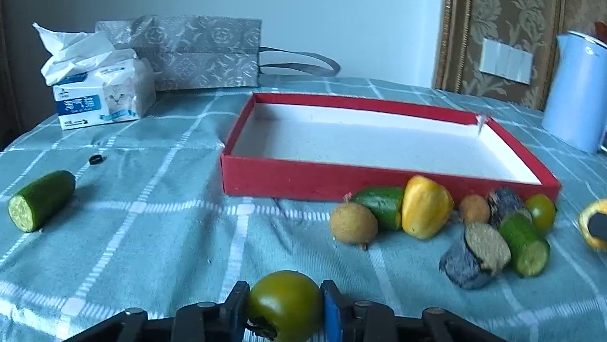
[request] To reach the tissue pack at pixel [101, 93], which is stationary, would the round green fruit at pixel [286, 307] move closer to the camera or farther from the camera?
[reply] farther
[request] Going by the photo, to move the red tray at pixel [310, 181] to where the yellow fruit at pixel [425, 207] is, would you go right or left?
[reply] right
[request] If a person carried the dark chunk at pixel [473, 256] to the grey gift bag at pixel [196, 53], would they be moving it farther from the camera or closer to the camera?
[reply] farther
